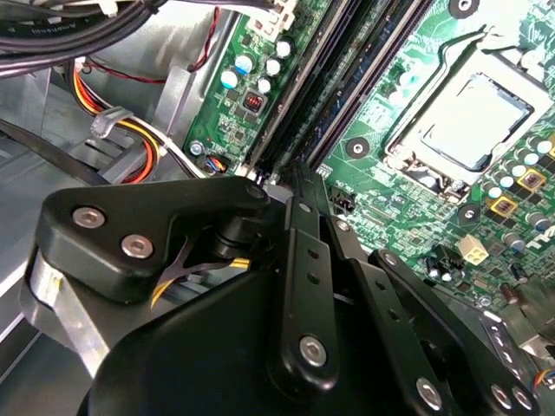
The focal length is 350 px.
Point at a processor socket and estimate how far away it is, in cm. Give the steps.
Position in the image: (480, 103)
Edges: (423, 89), (513, 145)
Size in the image = √((513 - 423)² + (145 - 89)²) = 106 px
Real size ≈ 5.2 cm
Distance = focal length · real size / size in the image = 350 · 5.2 / 106 = 17.2 cm
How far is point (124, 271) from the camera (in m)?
0.07
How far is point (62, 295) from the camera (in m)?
0.07
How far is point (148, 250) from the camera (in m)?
0.07
